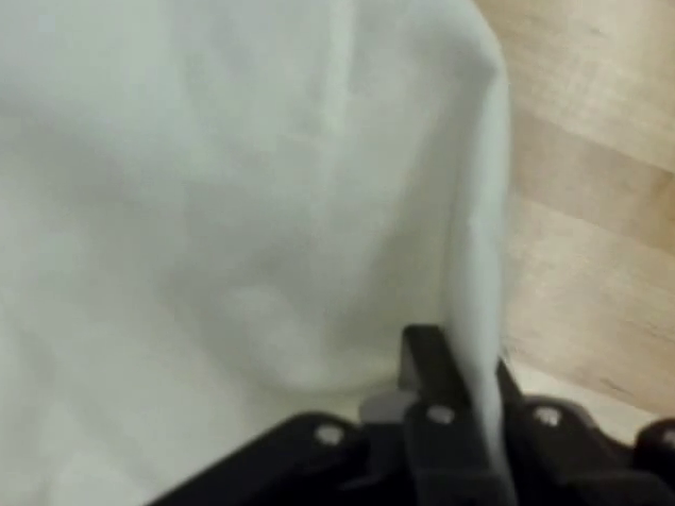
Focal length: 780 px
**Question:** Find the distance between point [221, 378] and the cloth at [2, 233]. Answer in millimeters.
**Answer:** The distance is about 72 millimeters.

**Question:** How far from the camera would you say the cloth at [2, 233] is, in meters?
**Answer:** Depth: 0.213 meters.

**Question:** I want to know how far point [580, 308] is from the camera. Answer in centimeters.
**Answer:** Its depth is about 26.6 centimeters.

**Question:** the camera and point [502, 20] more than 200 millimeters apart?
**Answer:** yes

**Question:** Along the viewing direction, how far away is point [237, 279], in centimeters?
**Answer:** Point [237, 279] sits about 21.3 centimeters away.

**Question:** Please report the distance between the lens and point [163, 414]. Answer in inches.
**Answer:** 8.5 inches or so.

